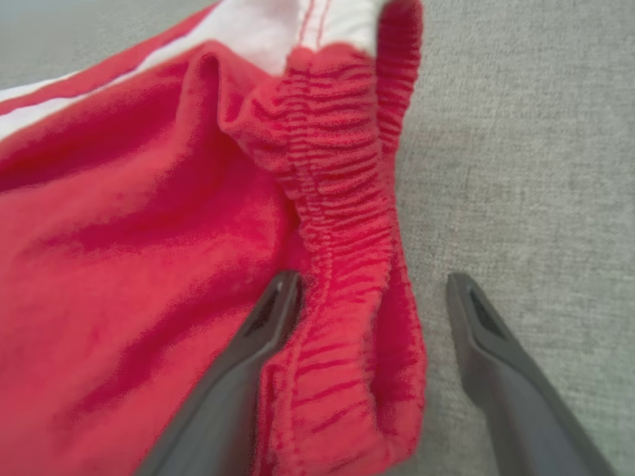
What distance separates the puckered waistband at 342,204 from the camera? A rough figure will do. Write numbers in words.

Nine centimetres

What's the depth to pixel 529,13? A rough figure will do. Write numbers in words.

Fifteen centimetres

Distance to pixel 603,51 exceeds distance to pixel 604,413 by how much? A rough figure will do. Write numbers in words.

Five centimetres

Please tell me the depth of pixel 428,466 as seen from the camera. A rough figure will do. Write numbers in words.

Eight centimetres

